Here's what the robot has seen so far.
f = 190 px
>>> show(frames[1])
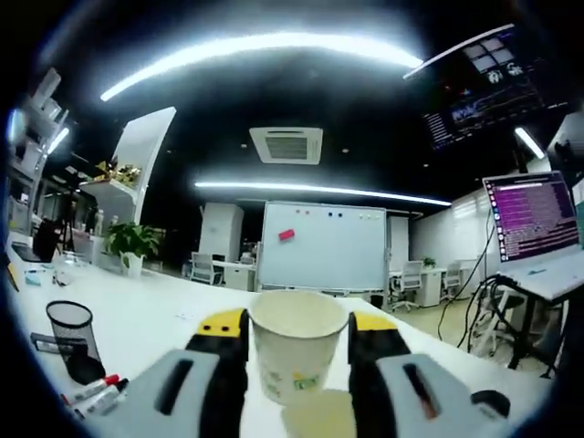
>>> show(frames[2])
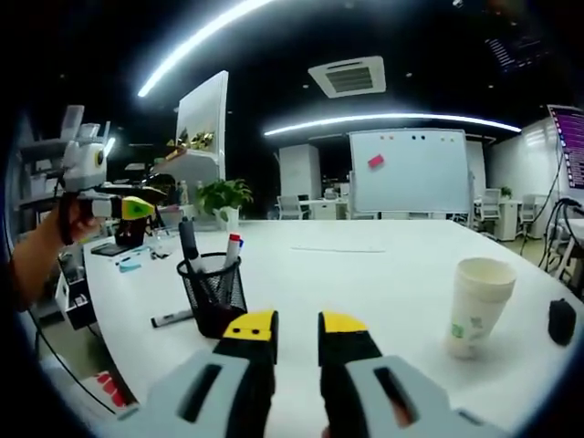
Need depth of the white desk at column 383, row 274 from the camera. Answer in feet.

roughly 1.2 feet

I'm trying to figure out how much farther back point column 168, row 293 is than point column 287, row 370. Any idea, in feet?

roughly 0.5 feet

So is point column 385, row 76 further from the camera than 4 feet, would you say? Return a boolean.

true

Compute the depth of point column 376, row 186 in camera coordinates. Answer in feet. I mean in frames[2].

roughly 4.1 feet

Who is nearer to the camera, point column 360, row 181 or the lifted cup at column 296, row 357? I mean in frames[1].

the lifted cup at column 296, row 357

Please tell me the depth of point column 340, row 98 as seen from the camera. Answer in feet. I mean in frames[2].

roughly 9.8 feet

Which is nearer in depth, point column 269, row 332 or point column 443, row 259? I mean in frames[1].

point column 269, row 332

